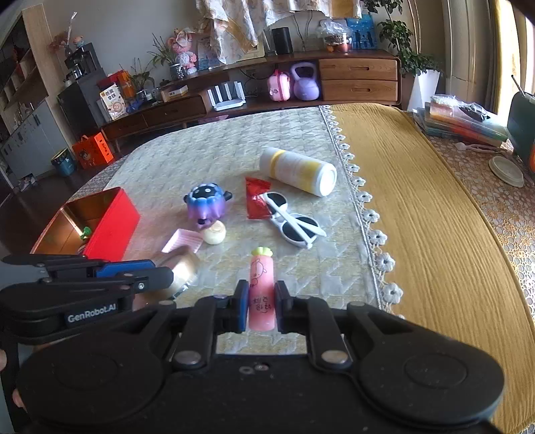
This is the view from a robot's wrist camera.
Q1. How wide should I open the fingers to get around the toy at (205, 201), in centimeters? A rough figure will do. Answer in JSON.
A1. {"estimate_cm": 6}

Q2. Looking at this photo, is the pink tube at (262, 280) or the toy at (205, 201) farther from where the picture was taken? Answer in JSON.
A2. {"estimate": "toy"}

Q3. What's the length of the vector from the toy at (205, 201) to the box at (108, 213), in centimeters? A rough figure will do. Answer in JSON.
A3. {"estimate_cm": 15}

